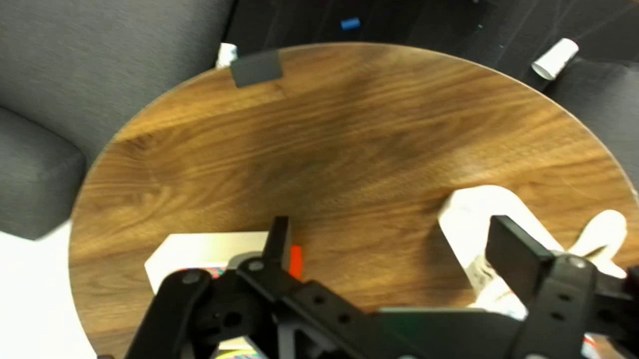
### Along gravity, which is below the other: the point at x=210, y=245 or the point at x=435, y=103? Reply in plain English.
The point at x=435, y=103 is lower.

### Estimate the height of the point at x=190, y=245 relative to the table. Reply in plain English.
It's 27 millimeters up.

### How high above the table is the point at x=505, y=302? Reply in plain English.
Its height is 144 millimeters.

